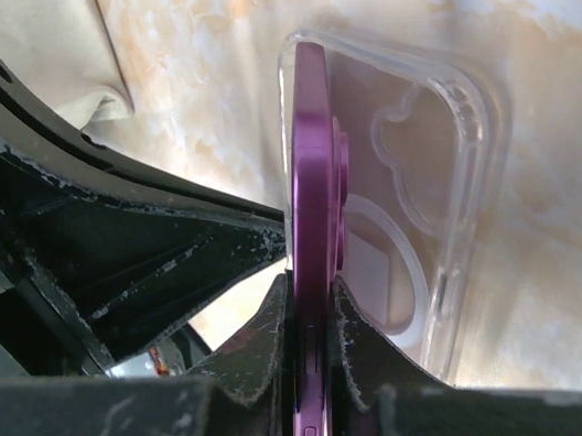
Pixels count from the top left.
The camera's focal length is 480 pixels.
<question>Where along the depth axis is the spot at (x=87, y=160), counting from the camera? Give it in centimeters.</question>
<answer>About 15.6 centimeters</answer>
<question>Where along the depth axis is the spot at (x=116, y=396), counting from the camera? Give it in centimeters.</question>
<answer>About 3.4 centimeters</answer>
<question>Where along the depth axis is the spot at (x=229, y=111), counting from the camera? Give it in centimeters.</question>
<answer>About 20.8 centimeters</answer>
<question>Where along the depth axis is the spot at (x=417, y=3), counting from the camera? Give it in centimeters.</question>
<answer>About 11.2 centimeters</answer>
